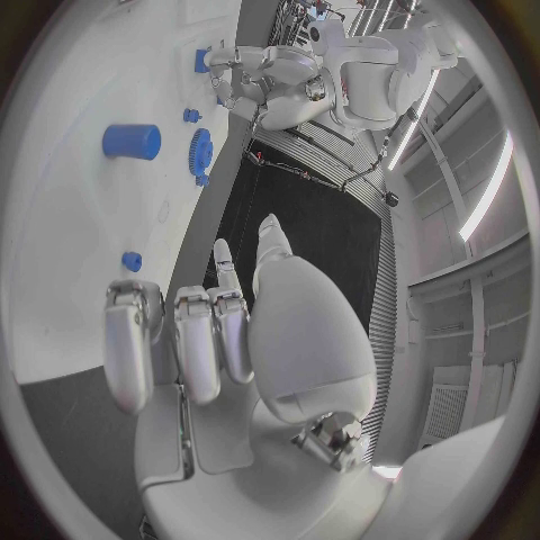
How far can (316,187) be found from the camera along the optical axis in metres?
1.05

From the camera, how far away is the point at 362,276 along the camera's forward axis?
1124 mm

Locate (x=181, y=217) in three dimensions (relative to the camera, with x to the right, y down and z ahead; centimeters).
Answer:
(-13.6, -6.8, 21.7)

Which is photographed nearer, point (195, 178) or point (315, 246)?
point (195, 178)

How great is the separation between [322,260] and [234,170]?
753mm

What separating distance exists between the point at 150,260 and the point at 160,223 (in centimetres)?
3.9

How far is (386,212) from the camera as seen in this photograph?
146.8 cm

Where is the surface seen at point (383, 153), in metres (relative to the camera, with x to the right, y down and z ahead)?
(0.601, -0.481, 0.552)

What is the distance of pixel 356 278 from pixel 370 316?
1.108ft

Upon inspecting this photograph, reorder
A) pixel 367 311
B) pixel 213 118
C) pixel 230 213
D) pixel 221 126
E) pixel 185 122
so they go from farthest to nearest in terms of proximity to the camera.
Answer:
pixel 367 311 > pixel 230 213 > pixel 221 126 > pixel 213 118 > pixel 185 122

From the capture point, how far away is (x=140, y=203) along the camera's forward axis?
0.11 m

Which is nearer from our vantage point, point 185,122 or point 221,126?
point 185,122

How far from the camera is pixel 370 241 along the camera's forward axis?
1.17 meters

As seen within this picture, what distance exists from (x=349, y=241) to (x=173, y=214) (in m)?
1.22

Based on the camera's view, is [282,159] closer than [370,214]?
Yes

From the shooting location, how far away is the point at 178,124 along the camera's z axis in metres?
0.12

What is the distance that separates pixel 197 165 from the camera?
0.19 meters

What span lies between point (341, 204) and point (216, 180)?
1075mm

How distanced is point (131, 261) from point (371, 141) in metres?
3.33

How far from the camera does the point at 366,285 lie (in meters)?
1.13

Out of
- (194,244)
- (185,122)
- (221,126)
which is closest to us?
(185,122)

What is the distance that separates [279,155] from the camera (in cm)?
97.2

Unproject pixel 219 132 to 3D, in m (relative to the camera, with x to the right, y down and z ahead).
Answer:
(-0.095, -0.229, 0.256)
